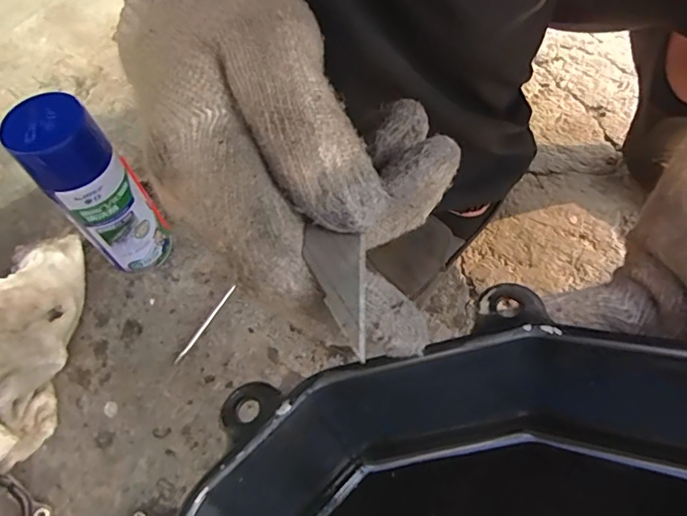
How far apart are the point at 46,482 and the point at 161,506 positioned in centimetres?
10.5

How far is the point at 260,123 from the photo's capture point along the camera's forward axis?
0.461ft

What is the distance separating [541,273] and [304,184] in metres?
0.430

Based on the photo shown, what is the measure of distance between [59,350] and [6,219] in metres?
0.206

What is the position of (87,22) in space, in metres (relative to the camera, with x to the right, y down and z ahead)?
(-0.390, -0.359, 0.716)

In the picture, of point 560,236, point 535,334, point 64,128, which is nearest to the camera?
point 535,334

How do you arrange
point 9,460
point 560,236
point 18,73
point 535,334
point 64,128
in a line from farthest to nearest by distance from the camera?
point 18,73 → point 560,236 → point 9,460 → point 64,128 → point 535,334

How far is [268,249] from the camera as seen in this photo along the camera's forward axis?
0.133 metres

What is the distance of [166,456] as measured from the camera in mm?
434

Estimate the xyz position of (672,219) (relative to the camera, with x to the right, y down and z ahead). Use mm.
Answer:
(106, -13, 158)

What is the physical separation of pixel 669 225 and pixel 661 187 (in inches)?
0.57

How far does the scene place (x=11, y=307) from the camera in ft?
1.523

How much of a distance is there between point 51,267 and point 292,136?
1.486 feet

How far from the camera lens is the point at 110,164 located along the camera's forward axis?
0.391m

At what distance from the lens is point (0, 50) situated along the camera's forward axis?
27.59 inches

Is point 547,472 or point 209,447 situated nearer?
point 547,472

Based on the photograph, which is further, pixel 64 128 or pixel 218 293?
pixel 218 293

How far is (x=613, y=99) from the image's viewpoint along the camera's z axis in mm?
618

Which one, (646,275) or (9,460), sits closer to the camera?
(646,275)

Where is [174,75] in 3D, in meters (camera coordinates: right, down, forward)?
(-0.051, -0.055, 0.142)

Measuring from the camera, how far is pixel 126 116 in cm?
61.8

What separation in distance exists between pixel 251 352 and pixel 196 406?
0.219ft

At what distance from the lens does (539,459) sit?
0.565 feet
